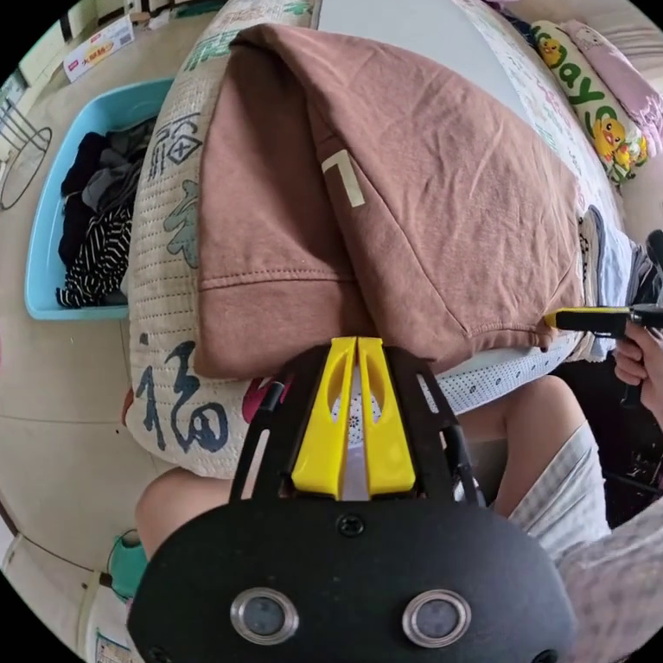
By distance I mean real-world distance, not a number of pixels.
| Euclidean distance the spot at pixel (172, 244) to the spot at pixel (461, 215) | 26.5 centimeters |
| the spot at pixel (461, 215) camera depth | 20.3 centimeters |
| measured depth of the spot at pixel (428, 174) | 19.2 centimeters |
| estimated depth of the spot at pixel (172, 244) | 17.1 centimeters |
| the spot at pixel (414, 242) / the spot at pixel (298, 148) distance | 12.9 centimeters |
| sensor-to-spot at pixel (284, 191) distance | 17.2 centimeters |
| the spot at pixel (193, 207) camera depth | 17.2 centimeters |
